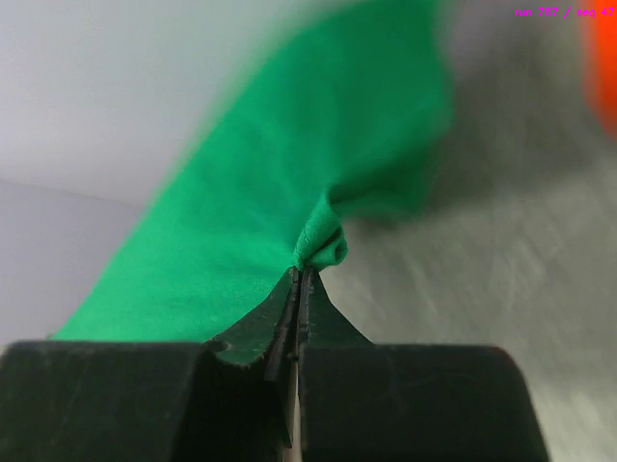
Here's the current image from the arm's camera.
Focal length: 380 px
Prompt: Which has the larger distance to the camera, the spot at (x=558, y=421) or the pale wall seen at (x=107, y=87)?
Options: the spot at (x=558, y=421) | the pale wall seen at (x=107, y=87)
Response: the pale wall seen at (x=107, y=87)

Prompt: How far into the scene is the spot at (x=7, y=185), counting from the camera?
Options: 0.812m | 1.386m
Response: 0.812m

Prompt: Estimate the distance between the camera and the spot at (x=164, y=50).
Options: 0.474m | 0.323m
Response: 0.474m

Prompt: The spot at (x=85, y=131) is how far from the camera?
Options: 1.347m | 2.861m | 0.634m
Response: 0.634m

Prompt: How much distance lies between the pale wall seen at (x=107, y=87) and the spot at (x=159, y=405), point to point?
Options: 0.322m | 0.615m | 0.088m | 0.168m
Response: 0.615m

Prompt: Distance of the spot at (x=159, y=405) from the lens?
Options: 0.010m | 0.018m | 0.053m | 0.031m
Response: 0.031m

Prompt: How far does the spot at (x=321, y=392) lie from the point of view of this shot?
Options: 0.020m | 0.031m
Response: 0.031m

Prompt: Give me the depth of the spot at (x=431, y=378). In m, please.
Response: 0.032m

